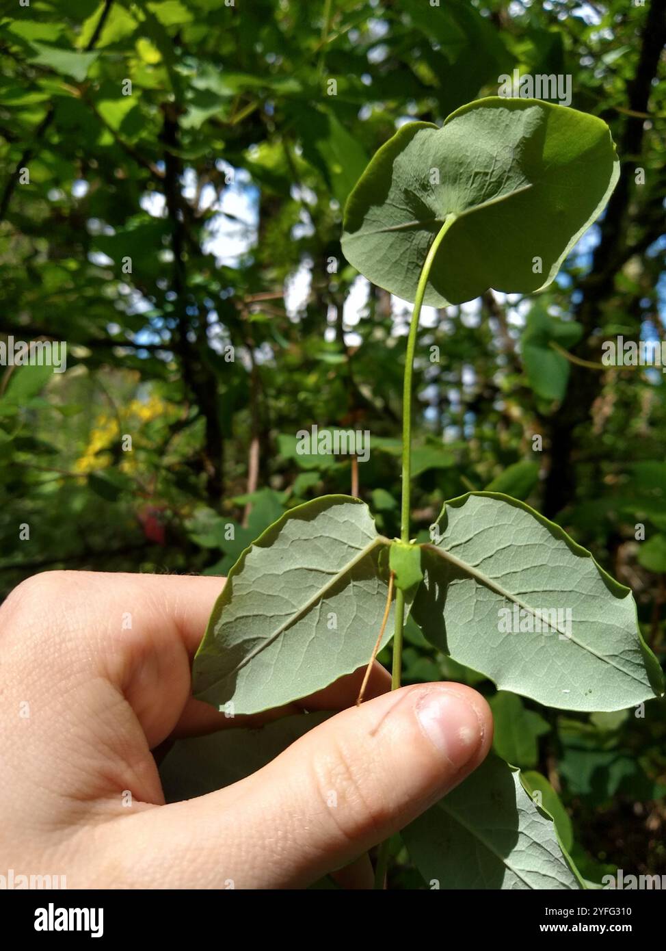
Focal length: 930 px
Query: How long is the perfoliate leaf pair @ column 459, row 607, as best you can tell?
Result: around 8.4 cm
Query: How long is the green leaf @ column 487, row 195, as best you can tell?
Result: around 5.8 cm
